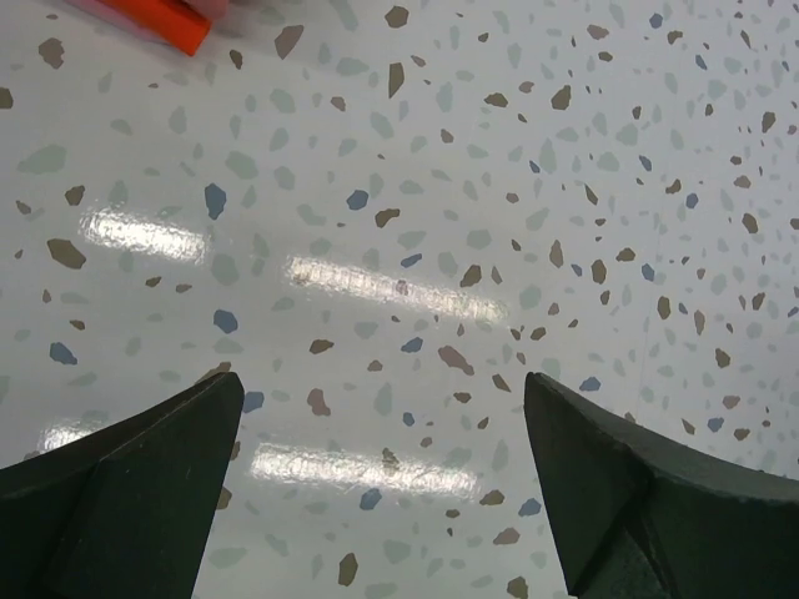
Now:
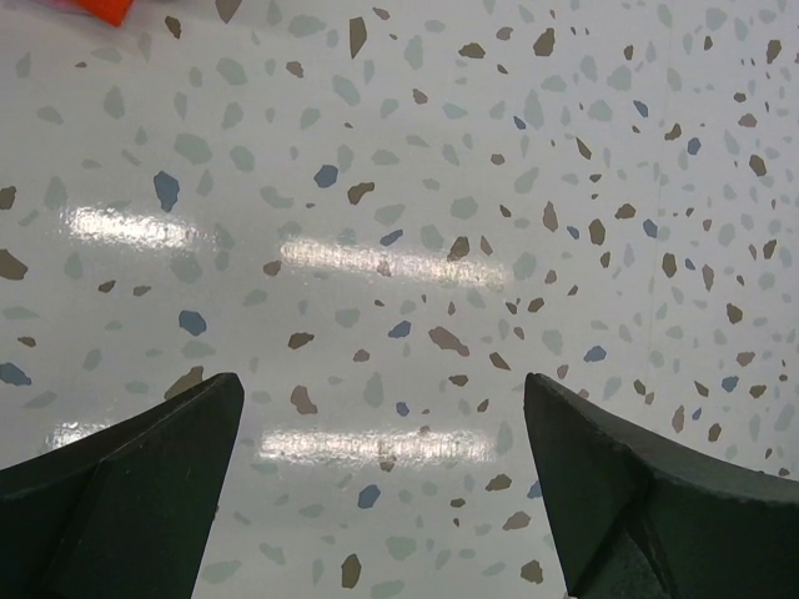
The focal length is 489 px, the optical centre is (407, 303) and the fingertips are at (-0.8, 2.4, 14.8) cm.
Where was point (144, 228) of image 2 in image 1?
[191, 232]
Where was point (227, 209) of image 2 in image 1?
[267, 221]
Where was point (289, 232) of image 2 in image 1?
[319, 247]
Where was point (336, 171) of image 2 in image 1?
[367, 196]
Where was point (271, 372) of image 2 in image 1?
[292, 373]
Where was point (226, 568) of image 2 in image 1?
[233, 554]
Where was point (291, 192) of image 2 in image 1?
[325, 212]
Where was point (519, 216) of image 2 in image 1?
[529, 251]
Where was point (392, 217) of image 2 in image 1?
[413, 242]
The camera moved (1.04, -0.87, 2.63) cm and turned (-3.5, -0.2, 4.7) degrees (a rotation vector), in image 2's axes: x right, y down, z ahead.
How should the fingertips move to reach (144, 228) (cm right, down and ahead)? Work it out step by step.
In image 1: (191, 232)
Lens distortion: small
Corrected for the turn = (191, 232) rotated by (3.5, 0.2, -4.7) degrees = (185, 219)
Parallax in x = 185 - 144 = 41 px
Pixels from centre = 185 - 407 = -222 px
Depth = (focal length * move right - pixels from centre * move ahead) / parallax = (489 * 1.04 - (-222) * 2.63) / 41 = (508.56 - (-583.86)) / 41 = 1092.42 / 41 = 26.6 cm
Right of the camera ~ -14.5 cm
Down from the camera ~ -4.1 cm
From the fingertips = (right, down, depth) - fingertips = (-14.5, -4.1, 26.6) - (-0.8, 2.4, 14.8) = (-13.7, -6.5, 11.8) cm
Between the fingers? no
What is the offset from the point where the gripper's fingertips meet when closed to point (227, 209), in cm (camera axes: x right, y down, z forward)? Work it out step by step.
In image 1: (267, 221)
Lens distortion: small
Corrected for the turn = (267, 221) rotated by (3.5, 0.2, -4.7) degrees = (260, 202)
Parallax in x = 260 - 227 = 33 px
Pixels from centre = 260 - 407 = -147 px
Depth = (focal length * move right - pixels from centre * move ahead) / parallax = (489 * 1.04 - (-147) * 2.63) / 33 = (508.56 - (-386.61)) / 33 = 895.17 / 33 = 27.1 cm
Right of the camera = (x - centre x) * depth / focal length = (227 - 407) * 27.1 / 489 = -10.0 cm
Down from the camera = (y - centre y) * depth / focal length = (209 - 303) * 27.1 / 489 = -5.2 cm
From the fingertips = (right, down, depth) - fingertips = (-10.0, -5.2, 27.1) - (-0.8, 2.4, 14.8) = (-9.2, -7.6, 12.3) cm
Between the fingers? no
